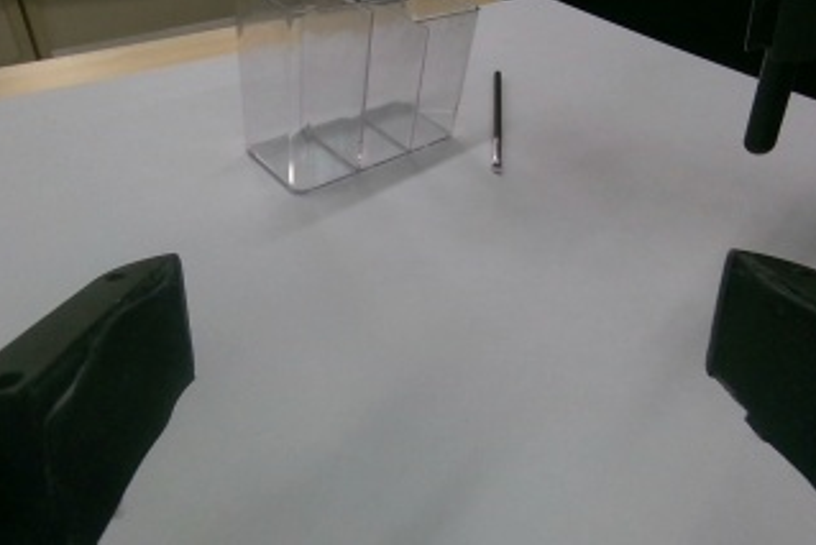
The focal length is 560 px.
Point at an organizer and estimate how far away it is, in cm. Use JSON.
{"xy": [354, 34], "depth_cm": 26.4}
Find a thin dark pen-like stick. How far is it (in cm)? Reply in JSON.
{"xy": [497, 78], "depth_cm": 44.3}
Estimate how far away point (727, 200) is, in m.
0.350
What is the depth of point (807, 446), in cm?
7.2
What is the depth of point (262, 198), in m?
0.299
